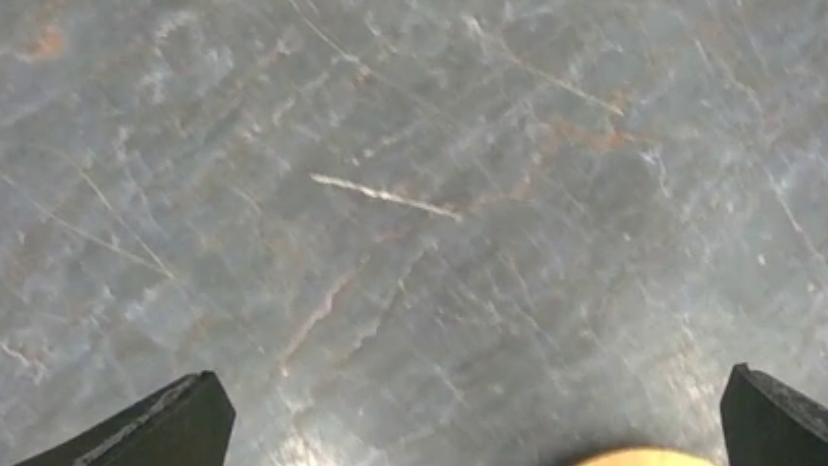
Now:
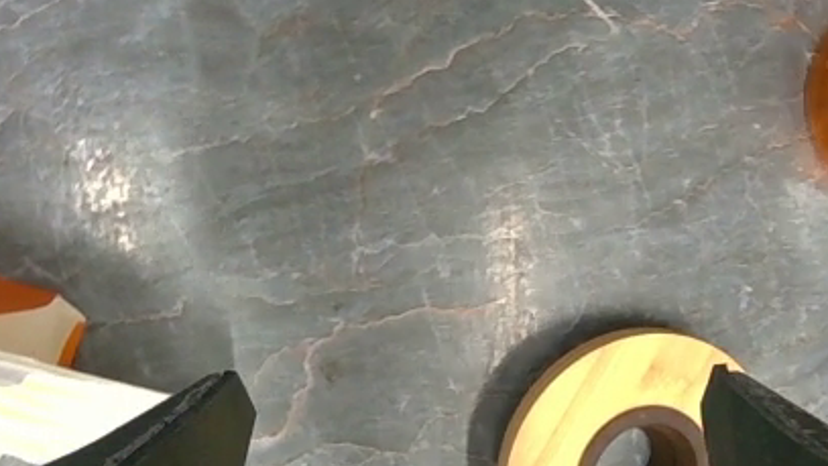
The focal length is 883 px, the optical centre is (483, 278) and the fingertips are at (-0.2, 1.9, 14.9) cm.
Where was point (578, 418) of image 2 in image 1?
out of view
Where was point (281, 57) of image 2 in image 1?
[197, 360]
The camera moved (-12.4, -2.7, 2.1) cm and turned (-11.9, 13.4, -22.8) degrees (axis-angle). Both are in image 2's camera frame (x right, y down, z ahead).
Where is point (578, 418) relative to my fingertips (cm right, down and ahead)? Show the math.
In image 1: out of view, so can't triangulate
Depth ≈ 34.6 cm
Right of the camera = (x - centre x) · depth / focal length = (578 - 483) · 34.6 / 883 = 3.7 cm
Down from the camera = (y - centre y) · depth / focal length = (418 - 278) · 34.6 / 883 = 5.5 cm
From the fingertips = (right, down, depth) - fingertips = (3.7, 5.5, 34.6) - (-0.2, 1.9, 14.9) = (3.9, 3.6, 19.7) cm
If I closed now, would that point be between the fingertips? no
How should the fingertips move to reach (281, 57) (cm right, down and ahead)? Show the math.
In image 1: (197, 360)
Lens distortion: small
Without the rotation = (197, 360) rotated by (11.9, -13.4, 22.8) degrees = (-30, 1)
Disparity in x = -30 - 281 = -311 px
Pixels from centre = -30 - 483 = -513 px
Depth = (focal length · move right - pixels from centre · move ahead) / disparity = (883 · (-12.4) - (-513) · 2.1) / (-311) = (-10949.2 - (-1077.3)) / (-311) = -9871.9 / (-311) = 31.7 cm
Right of the camera = (x - centre x) · depth / focal length = (281 - 483) · 31.7 / 883 = -7.3 cm
Down from the camera = (y - centre y) · depth / focal length = (57 - 278) · 31.7 / 883 = -7.9 cm
From the fingertips = (right, down, depth) - fingertips = (-7.3, -7.9, 31.7) - (-0.2, 1.9, 14.9) = (-7.1, -9.8, 16.8) cm
If I closed now, would that point be between the fingertips? no
